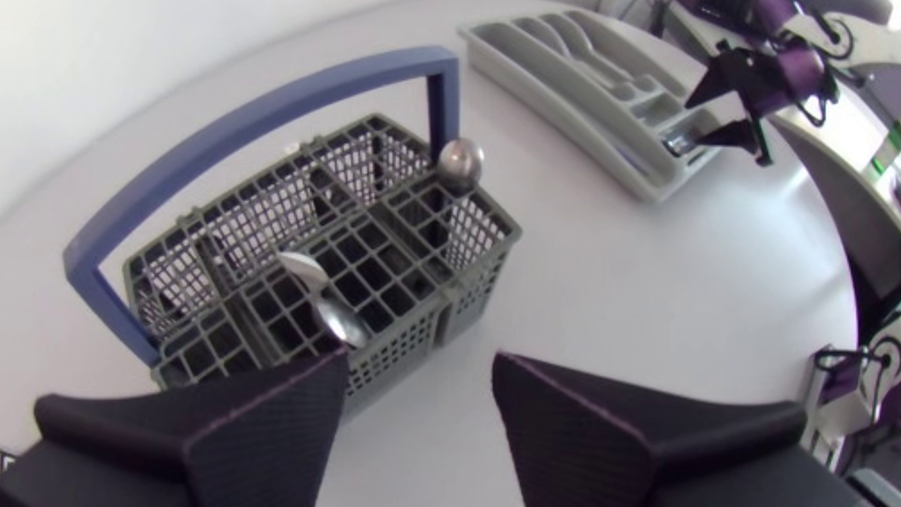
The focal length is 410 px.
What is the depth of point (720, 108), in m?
0.565
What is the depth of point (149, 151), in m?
0.441
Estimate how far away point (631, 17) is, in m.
1.104
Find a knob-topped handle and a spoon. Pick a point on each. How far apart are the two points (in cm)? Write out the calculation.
Knob-topped handle: pixel (464, 158), depth ~ 23.6 cm
Spoon: pixel (323, 305), depth ~ 18.4 cm
Offset across the image ~ 10.9 cm
Depth offset = 23.6 - 18.4 = 5.2 cm
Straight-line distance = sqrt(offset across the image**2 + depth offset**2) = sqrt(10.9**2 + 5.2**2) = 12.1 cm
